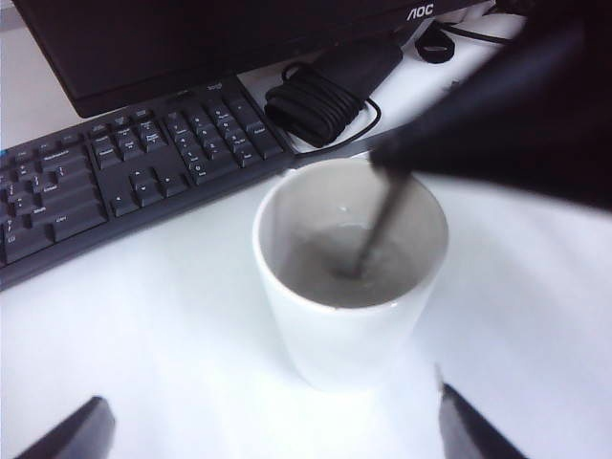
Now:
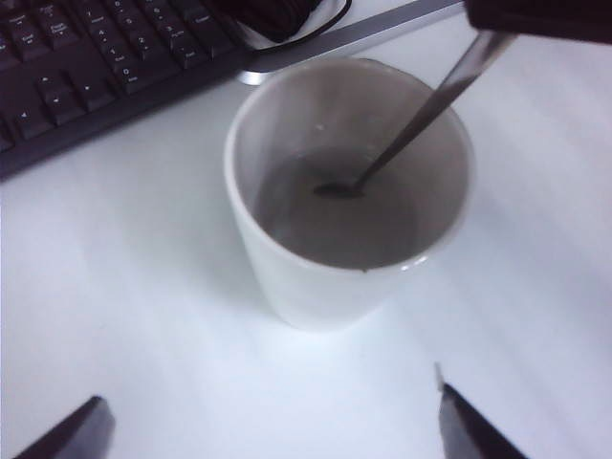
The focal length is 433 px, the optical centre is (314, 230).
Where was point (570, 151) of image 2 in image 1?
[580, 238]
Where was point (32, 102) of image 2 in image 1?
[125, 189]
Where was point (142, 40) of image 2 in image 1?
[212, 146]
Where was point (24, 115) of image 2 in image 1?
[118, 198]
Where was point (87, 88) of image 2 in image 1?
[167, 180]
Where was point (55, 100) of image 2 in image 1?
[143, 188]
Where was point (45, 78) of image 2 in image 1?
[137, 172]
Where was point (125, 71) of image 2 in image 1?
[197, 168]
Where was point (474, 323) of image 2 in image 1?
[483, 389]
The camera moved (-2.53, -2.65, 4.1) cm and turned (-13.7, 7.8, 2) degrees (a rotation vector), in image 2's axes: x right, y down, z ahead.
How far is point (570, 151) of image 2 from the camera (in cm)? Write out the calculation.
Same point in image 1: (580, 238)
Lens distortion: small
Corrected for the turn = (580, 238) rotated by (13.7, -7.8, -2) degrees = (508, 128)
Disparity in x = 508 - 570 = -62 px
Pixels from centre = 508 - 314 = 194 px
Depth = (focal length × move right - pixels from centre × move ahead) / disparity = (433 × (-2.53) - 194 × 4.1) / (-62) = (-1095.49 - 795.4) / (-62) = -1890.89 / (-62) = 30.5 cm
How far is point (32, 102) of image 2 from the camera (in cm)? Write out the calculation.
Same point in image 1: (125, 189)
Lens distortion: small
Corrected for the turn = (125, 189) rotated by (13.7, -7.8, -2) degrees = (33, 81)
Disparity in y = 81 - 102 = -21 px
Pixels from centre = 81 - 230 = -149 px
Depth = (focal length × move down - pixels from centre × move ahead) / disparity = (433 × (-2.65) - (-149) × 4.1) / (-21) = (-1147.45 - (-610.9)) / (-21) = -536.55 / (-21) = 25.5 cm
